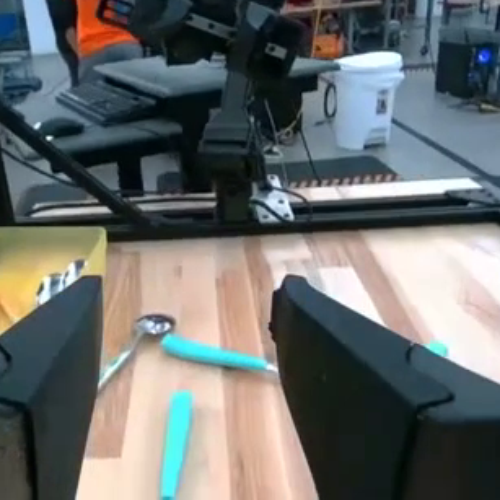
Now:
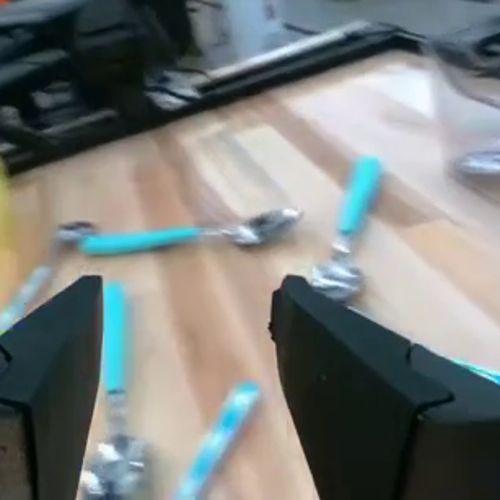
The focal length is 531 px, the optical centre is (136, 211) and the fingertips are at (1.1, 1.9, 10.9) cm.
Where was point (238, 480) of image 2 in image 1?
out of view
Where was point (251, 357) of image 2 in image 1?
[287, 496]
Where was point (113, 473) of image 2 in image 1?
out of view
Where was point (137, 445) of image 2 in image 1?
out of view
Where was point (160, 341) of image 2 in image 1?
[213, 459]
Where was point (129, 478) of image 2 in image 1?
out of view
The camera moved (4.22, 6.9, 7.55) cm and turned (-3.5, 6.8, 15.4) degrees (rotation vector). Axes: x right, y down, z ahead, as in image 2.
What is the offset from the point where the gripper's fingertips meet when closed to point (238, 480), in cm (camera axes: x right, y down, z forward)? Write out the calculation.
Match in image 1: out of view, so can't triangulate
Depth ≈ 26.0 cm
Right of the camera = (x - centre x) * depth / focal length = (238 - 136) * 26.0 / 531 = 5.0 cm
Down from the camera = (y - centre y) * depth / focal length = (480 - 211) * 26.0 / 531 = 13.2 cm
Offset = (right, down, depth) - fingertips = (5.0, 13.2, 26.0) - (1.1, 1.9, 10.9) = (3.9, 11.3, 15.1) cm
Between the fingers? no
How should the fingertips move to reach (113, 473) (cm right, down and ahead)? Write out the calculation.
Match in image 1: out of view, so can't triangulate
Depth ≈ 26.5 cm
Right of the camera = (x - centre x) * depth / focal length = (113 - 136) * 26.5 / 531 = -1.1 cm
Down from the camera = (y - centre y) * depth / focal length = (473 - 211) * 26.5 / 531 = 13.1 cm
Offset = (right, down, depth) - fingertips = (-1.1, 13.1, 26.5) - (1.1, 1.9, 10.9) = (-2.2, 11.2, 15.6) cm
Between the fingers? no
